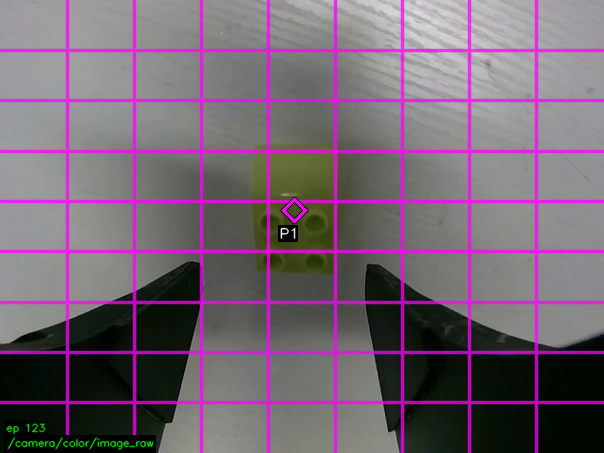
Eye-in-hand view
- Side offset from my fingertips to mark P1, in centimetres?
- About 0.5 cm to the right.
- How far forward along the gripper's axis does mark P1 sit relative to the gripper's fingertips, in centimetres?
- Something like 0.9 cm.
